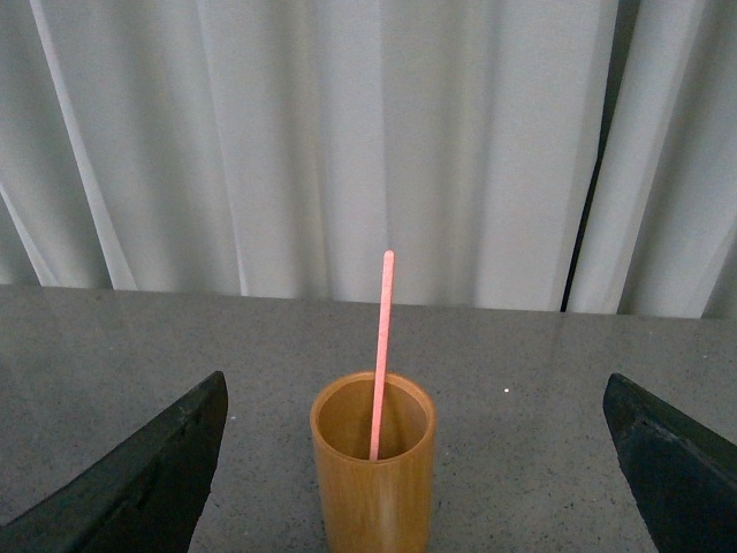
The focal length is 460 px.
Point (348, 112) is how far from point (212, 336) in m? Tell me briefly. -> 0.324 metres or so.
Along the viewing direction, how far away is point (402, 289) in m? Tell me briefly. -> 0.640 metres.
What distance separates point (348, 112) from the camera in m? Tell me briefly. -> Roughly 0.519 metres from the viewpoint.
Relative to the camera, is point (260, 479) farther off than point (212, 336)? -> No
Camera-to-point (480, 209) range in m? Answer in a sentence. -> Its depth is about 0.584 metres.
